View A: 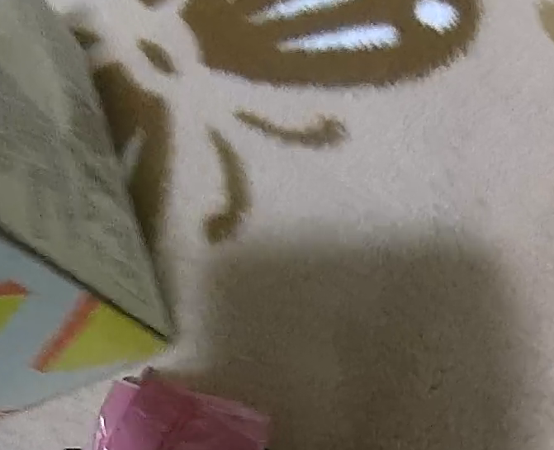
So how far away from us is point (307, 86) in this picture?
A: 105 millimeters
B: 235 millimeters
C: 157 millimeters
C
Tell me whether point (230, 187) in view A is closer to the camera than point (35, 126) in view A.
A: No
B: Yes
A
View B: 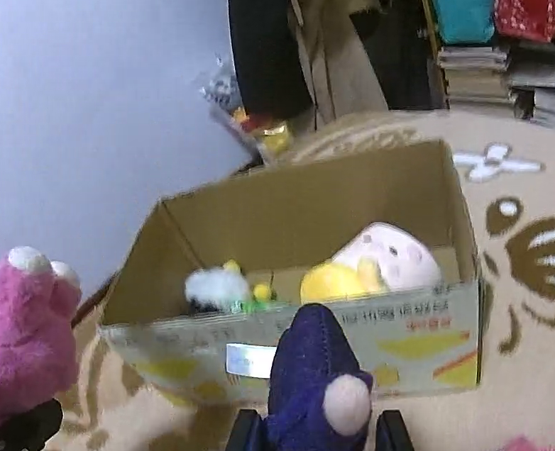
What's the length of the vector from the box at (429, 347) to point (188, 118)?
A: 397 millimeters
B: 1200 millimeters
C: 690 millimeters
B
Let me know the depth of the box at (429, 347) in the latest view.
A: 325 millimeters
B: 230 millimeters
B
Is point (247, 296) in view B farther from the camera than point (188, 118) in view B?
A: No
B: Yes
A
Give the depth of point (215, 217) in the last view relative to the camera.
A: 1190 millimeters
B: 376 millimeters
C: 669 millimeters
B
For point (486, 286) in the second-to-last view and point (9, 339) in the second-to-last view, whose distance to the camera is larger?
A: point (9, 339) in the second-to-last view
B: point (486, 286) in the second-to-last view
B
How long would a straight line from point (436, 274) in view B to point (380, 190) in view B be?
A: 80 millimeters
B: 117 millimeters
A
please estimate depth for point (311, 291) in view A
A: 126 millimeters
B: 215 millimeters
A
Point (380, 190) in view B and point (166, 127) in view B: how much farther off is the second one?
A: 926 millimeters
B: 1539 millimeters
A
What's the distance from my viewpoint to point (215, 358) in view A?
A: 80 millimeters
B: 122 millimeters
B
